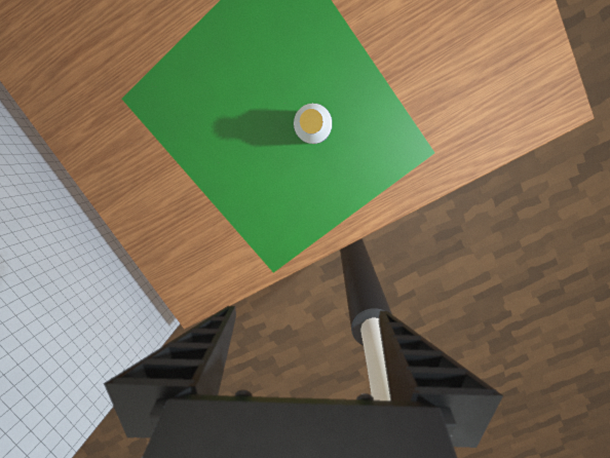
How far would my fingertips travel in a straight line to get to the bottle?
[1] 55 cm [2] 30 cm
[2]
